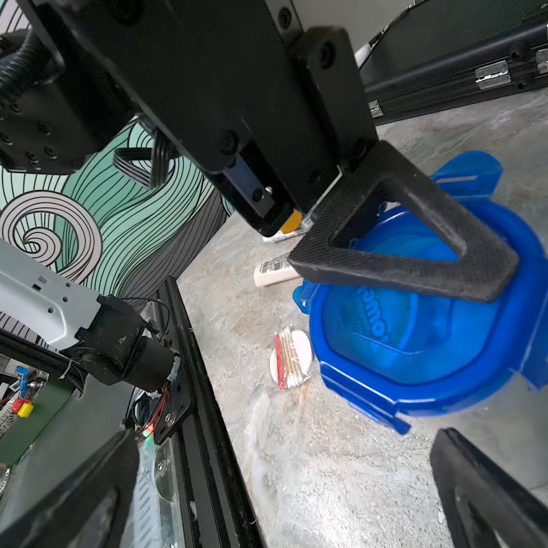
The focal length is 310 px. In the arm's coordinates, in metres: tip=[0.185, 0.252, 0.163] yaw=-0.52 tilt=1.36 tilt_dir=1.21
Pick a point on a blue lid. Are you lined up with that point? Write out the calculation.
Blue lid: at (414, 355)
Going straight down, the gripper lands at: (445, 543)
Error right in the picture ~ 0.043 m, after correcting for the viewing angle (in raw pixels, the point is left of the landing spot)
Error up in the picture ~ 0.026 m
Picture right, in the arm's axes = (cos(yaw), sin(yaw)) = (cos(-0.52), sin(-0.52)) = (0.868, -0.497)
Picture up, in the arm's axes = (-sin(yaw), cos(yaw)) = (0.497, 0.868)
Move = error right * picture right + error up * picture up = 0.043 * (0.868, -0.497) + 0.026 * (0.497, 0.868) = (0.050, 0.001) m
New position = tip + move = (0.185, 0.252) + (0.050, 0.001) = (0.235, 0.253) m
Distance to move = sqrt(0.050**2 + 0.001**2) = 0.050 m
Lined up (within 0.02 m)? 0.050 >= 0.02, so no
